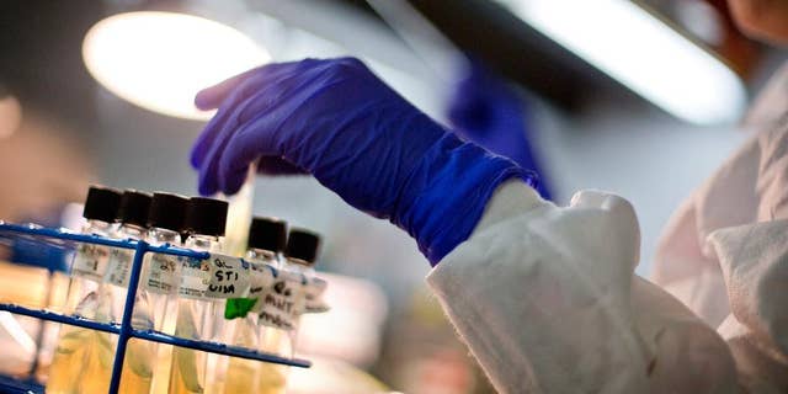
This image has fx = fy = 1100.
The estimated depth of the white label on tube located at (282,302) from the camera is 67.0 cm.
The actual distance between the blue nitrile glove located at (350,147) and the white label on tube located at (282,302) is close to 10.7 cm.
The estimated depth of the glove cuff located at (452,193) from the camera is 61.3 cm.
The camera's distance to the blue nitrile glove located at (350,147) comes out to 63.8 cm.
